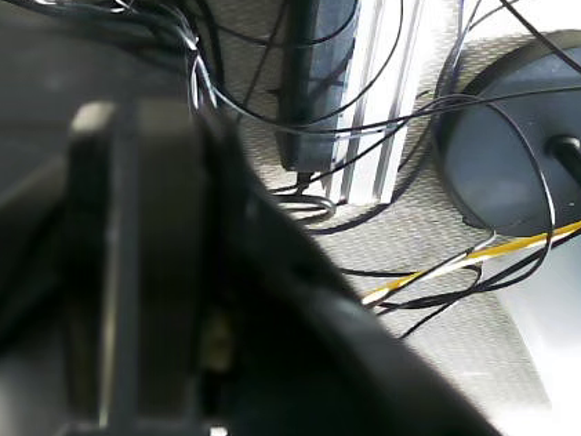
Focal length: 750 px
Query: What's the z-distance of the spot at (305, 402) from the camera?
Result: 8.2 centimeters
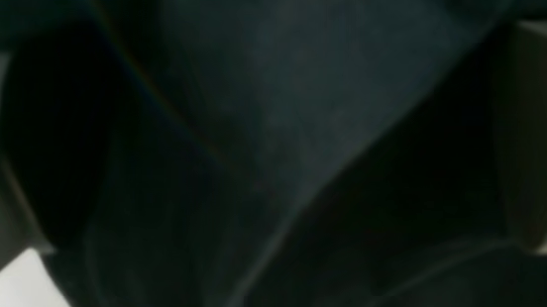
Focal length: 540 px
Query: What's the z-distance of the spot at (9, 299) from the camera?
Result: 14.4 centimeters
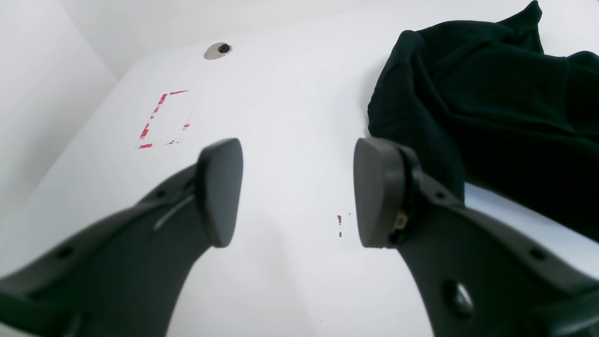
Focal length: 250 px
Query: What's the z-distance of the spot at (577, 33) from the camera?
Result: 36.4 centimeters
